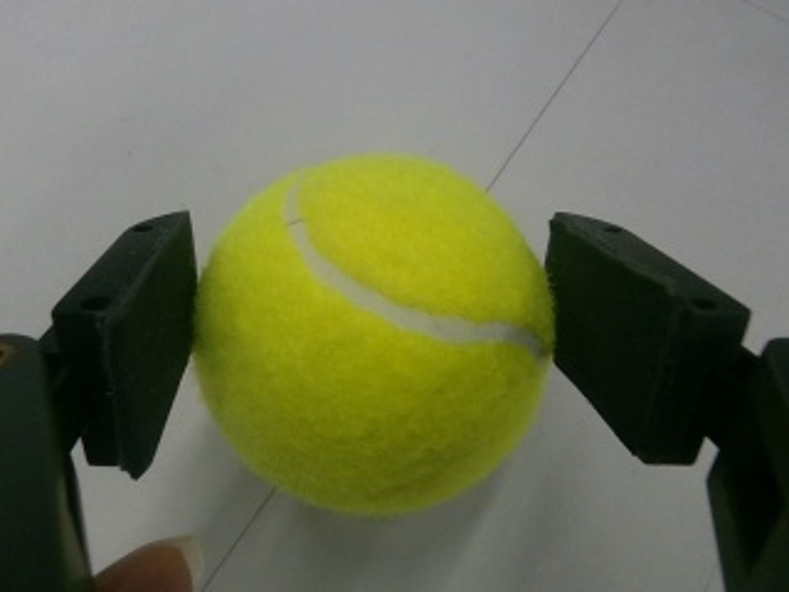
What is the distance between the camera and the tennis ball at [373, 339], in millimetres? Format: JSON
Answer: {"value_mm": 64}
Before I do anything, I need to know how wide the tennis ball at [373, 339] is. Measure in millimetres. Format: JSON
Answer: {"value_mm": 55}
